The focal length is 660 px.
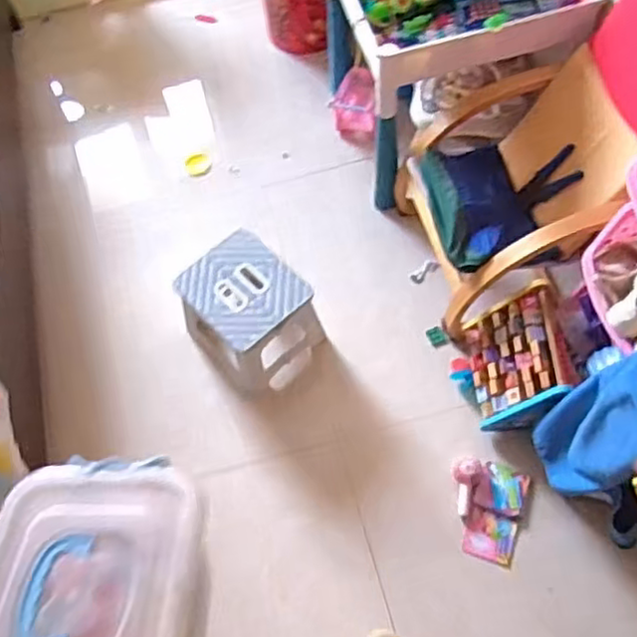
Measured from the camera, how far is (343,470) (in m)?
1.499

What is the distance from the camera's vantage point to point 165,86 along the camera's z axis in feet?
9.068

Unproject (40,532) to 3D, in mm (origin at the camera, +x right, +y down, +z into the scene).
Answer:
(-256, 199, 578)

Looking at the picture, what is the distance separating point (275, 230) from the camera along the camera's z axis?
189.7 cm

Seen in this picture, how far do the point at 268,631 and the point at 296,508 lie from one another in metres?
0.273

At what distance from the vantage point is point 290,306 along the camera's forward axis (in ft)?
4.733

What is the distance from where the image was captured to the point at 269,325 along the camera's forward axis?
1442 mm

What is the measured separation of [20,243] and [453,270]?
3.383 feet

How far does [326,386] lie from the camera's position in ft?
5.204

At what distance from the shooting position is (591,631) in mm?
1313

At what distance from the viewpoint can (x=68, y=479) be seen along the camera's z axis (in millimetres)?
620

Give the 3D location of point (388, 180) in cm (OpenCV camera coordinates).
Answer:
(17.8, -34.7, 178.2)

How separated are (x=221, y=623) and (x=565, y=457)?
0.809m

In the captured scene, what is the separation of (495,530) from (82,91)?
2.257m

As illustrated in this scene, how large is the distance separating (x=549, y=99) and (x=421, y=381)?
696mm

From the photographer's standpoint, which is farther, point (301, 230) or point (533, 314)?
point (301, 230)

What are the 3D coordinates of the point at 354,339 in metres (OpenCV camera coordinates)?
(0.094, 0.067, 1.789)

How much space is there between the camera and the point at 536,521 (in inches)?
55.64

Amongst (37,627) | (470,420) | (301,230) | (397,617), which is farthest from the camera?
(301,230)

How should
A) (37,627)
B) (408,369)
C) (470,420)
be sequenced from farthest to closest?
(408,369) > (470,420) > (37,627)

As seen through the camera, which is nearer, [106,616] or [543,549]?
[106,616]

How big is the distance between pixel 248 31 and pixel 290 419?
1.621m

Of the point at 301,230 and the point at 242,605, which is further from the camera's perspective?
the point at 301,230
